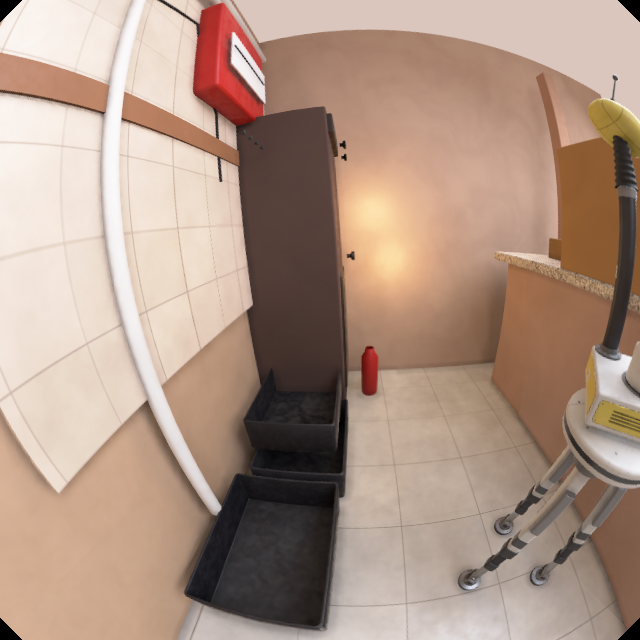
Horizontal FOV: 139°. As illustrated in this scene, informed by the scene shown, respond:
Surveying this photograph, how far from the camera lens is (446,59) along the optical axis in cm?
120.7

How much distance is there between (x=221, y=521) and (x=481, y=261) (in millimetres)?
2316

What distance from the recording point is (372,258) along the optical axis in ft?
6.186

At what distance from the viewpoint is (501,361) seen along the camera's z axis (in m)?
1.645

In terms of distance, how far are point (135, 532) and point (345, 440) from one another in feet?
3.293

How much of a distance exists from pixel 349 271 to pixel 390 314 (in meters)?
0.466

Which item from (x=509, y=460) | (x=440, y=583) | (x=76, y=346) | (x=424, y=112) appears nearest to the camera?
(x=76, y=346)

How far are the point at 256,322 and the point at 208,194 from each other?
0.762 metres

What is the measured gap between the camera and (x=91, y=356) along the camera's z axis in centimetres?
42.2

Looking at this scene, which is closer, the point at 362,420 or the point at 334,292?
the point at 334,292

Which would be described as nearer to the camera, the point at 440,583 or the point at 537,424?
the point at 440,583

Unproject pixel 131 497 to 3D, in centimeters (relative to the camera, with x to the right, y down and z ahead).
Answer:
(-52.5, 49.5, 48.1)

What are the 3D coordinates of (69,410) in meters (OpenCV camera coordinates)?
(-0.510, 0.184, 0.340)

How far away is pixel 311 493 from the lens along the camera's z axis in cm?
98.0

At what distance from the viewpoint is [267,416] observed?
1.378 m

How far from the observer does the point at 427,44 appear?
117.3 cm

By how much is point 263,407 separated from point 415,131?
2.132 m

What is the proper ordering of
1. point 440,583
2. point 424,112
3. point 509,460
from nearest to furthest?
point 440,583 < point 509,460 < point 424,112

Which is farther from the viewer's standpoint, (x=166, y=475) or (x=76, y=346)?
(x=166, y=475)

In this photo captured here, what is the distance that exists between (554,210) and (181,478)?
3056mm

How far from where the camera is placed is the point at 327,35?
1.248m

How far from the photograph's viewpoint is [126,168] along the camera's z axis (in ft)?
1.581

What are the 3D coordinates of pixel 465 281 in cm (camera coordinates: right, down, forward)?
(114.8, -30.4, 184.9)
